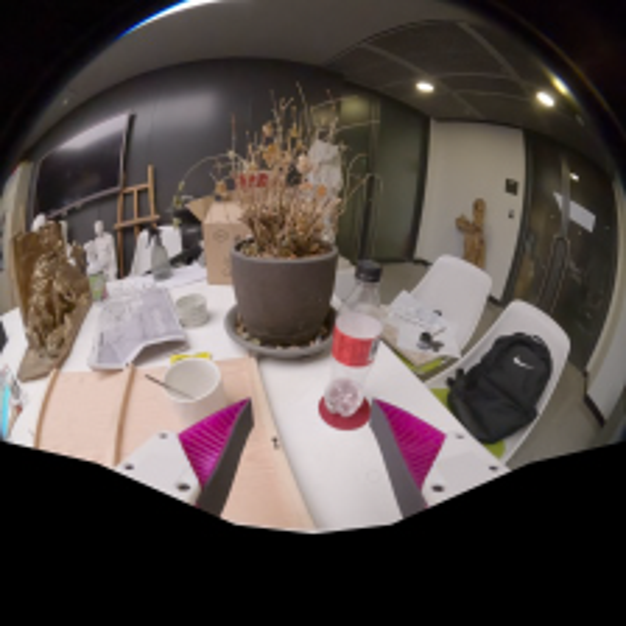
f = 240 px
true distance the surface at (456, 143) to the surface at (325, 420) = 430 centimeters.
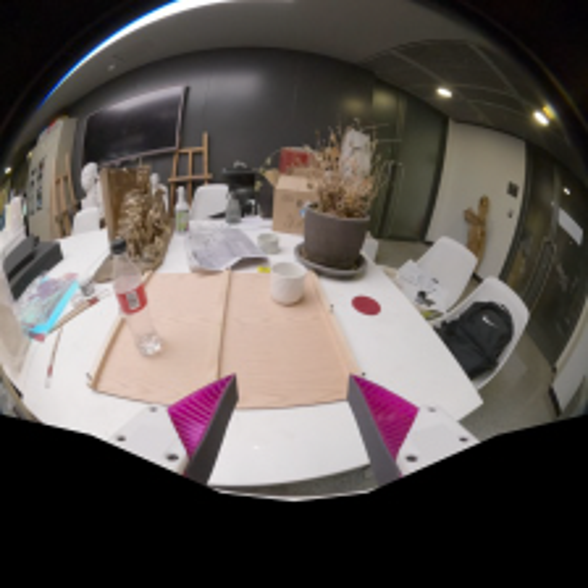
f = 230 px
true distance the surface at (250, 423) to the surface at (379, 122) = 357 centimeters.
